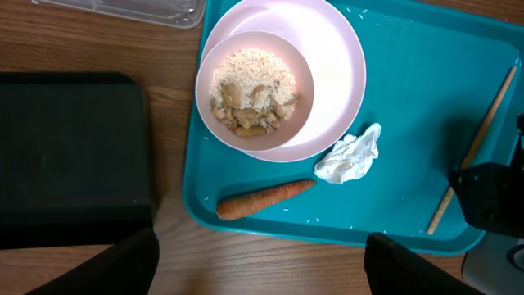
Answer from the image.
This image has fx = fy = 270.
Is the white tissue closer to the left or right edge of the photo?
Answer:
Right.
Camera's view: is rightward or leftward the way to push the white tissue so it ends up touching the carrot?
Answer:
Leftward.
